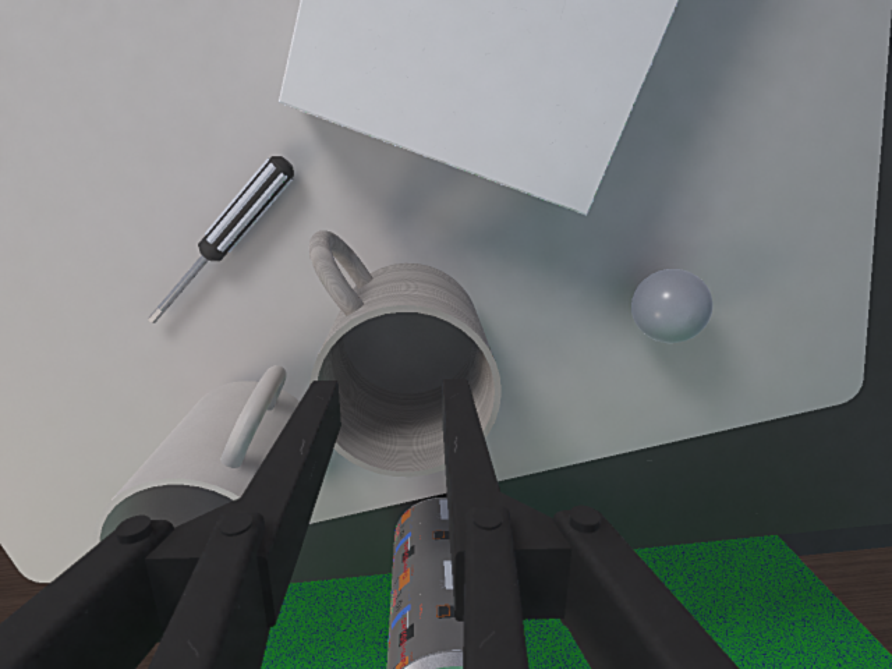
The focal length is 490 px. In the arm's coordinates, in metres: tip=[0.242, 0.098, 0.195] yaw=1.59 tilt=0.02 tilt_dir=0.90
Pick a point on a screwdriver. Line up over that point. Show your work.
Screwdriver: pixel (234, 222)
Going straight down, the gripper lands at: (404, 270)
Gap right in the picture ≈ -0.089 m
Gap up in the picture ≈ 0.030 m
Picture right, in the arm's axes = (cos(yaw), sin(yaw)) = (cos(1.59), sin(1.59)) = (-0.019, 1.000)
Picture up, in the arm's axes = (-sin(yaw), cos(yaw)) = (-1.000, -0.019)
Move = gap right × picture right + gap up × picture up = -0.089 × (-0.019, 1.000) + 0.030 × (-1.000, -0.019) = (-0.028, -0.090) m
Goal = tip + move = (0.242, 0.098) + (-0.028, -0.090) = (0.214, 0.008) m
Distance to move = √((-0.028)² + (-0.090)²) = 0.094 m
Lined up to begin with (within 0.02 m)? 0.094 ≥ 0.02, so no
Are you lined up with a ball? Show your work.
Ball: pixel (672, 305)
Going straight down, the gripper lands at: (404, 270)
Gap right in the picture ≈ 0.144 m
Gap up in the picture ≈ -0.013 m
Picture right, in the arm's axes = (cos(yaw), sin(yaw)) = (cos(1.59), sin(1.59)) = (-0.019, 1.000)
Picture up, in the arm's axes = (-sin(yaw), cos(yaw)) = (-1.000, -0.019)
Move = gap right × picture right + gap up × picture up = 0.144 × (-0.019, 1.000) + (-0.013) × (-1.000, -0.019) = (0.010, 0.144) m
Goal = tip + move = (0.242, 0.098) + (0.010, 0.144) = (0.252, 0.242) m
Distance to move = √(0.010² + 0.144²) = 0.144 m
Lined up (within 0.02 m)? 0.144 ≥ 0.02, so no
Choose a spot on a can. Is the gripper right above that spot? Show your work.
Can: pixel (424, 593)
Going straight down, the gripper lands at: (404, 270)
Gap right in the picture ≈ 0.008 m
Gap up in the picture ≈ -0.162 m
Picture right, in the arm's axes = (cos(yaw), sin(yaw)) = (cos(1.59), sin(1.59)) = (-0.019, 1.000)
Picture up, in the arm's axes = (-sin(yaw), cos(yaw)) = (-1.000, -0.019)
Move = gap right × picture right + gap up × picture up = 0.008 × (-0.019, 1.000) + (-0.162) × (-1.000, -0.019) = (0.162, 0.011) m
Goal = tip + move = (0.242, 0.098) + (0.162, 0.011) = (0.404, 0.109) m
Distance to move = √(0.162² + 0.011²) = 0.162 m
Lined up (within 0.02 m)? 0.162 ≥ 0.02, so no
